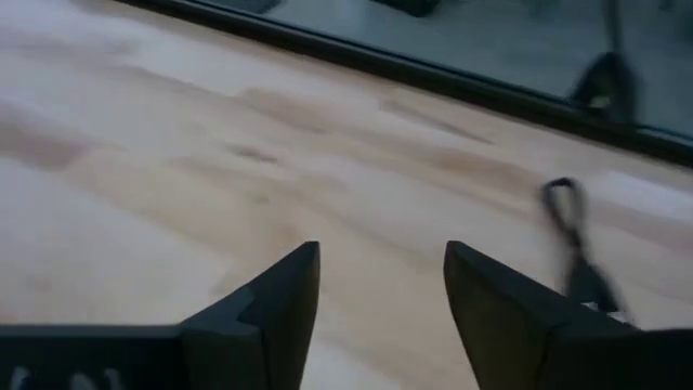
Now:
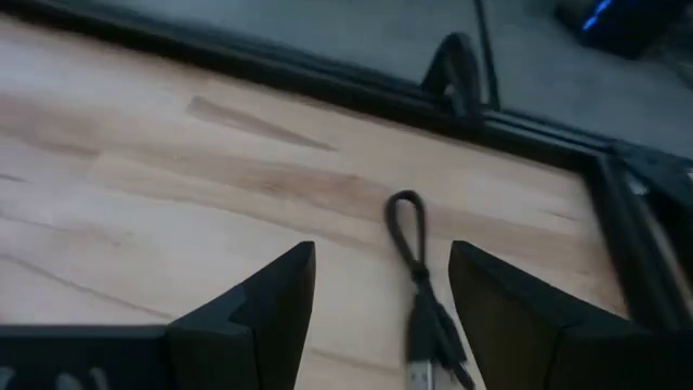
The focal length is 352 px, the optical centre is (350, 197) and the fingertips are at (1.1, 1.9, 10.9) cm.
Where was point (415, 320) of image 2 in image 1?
[575, 273]
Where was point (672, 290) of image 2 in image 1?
out of view
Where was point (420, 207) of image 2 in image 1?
[579, 192]
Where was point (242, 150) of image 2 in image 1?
[422, 138]
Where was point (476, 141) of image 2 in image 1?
[622, 146]
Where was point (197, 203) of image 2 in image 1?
[394, 171]
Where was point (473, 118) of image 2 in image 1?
[626, 126]
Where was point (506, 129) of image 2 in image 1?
[662, 137]
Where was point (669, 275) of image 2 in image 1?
out of view
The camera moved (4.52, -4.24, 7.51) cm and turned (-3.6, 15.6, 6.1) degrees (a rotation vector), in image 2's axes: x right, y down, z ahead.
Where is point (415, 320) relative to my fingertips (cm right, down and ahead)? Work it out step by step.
Match in image 1: (575, 273)
Lens distortion: small
Without the rotation = (575, 273) rotated by (3.6, -15.6, -6.1) degrees = (461, 226)
Shift in y = 226 - 320 = -94 px
Pixels from centre = 226 - 197 = 29 px
Depth = (focal length * move down - pixels from centre * move ahead) / shift = (352 * (-4.24) - 29 * 7.51) / (-94) = (-1492.48 - 217.79) / (-94) = -1710.27 / (-94) = 18.2 cm
Right of the camera = (x - centre x) * depth / focal length = (415 - 350) * 18.2 / 352 = 3.4 cm
Down from the camera = (y - centre y) * depth / focal length = (320 - 197) * 18.2 / 352 = 6.4 cm
From the fingertips = (right, down, depth) - fingertips = (3.4, 6.4, 18.2) - (1.1, 1.9, 10.9) = (2.3, 4.5, 7.3) cm
Is that point where the fingertips would close? no
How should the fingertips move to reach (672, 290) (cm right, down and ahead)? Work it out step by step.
Match in image 1: out of view, so can't triangulate
Depth by eye ~ 21.9 cm
Right of the camera ~ 20.3 cm
Down from the camera ~ 5.9 cm
From the fingertips = (right, down, depth) - fingertips = (20.3, 5.9, 21.9) - (1.1, 1.9, 10.9) = (19.2, 4.0, 11.0) cm
Is that point where the fingertips would close? no
